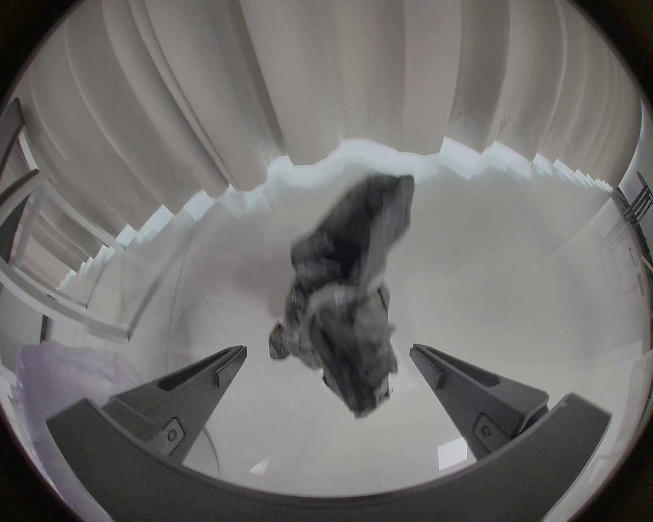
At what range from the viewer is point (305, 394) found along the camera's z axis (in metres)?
0.177

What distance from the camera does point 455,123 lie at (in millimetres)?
276

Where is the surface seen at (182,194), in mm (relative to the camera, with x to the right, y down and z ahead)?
(-358, -167, 346)

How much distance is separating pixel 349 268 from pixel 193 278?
1.119 feet

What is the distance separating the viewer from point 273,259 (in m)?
0.277

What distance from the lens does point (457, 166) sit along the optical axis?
0.340m

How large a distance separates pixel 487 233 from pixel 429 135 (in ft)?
0.714

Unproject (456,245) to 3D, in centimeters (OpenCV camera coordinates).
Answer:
(20.8, -2.5, 23.9)

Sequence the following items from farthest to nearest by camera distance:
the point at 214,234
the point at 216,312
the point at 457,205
1. the point at 214,234
2. the point at 457,205
3. the point at 216,312

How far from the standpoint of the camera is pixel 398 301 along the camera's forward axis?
0.215 metres

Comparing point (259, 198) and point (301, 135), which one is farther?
point (259, 198)

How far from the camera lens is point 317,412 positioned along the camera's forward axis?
16.4 cm

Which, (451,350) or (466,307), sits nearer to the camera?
(451,350)

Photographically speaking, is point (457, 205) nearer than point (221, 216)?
Yes

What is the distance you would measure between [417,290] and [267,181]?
390 mm

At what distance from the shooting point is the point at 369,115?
0.300 m

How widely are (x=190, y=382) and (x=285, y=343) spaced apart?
0.092m

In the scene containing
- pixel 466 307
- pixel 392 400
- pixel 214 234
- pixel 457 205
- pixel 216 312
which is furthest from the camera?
pixel 214 234

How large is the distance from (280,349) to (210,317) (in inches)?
6.97

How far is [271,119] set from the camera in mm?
290

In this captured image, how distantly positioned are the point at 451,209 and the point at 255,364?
0.406m

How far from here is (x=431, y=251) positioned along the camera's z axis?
0.793ft

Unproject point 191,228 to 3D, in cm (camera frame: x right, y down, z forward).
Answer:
(-32.9, -8.2, 36.3)
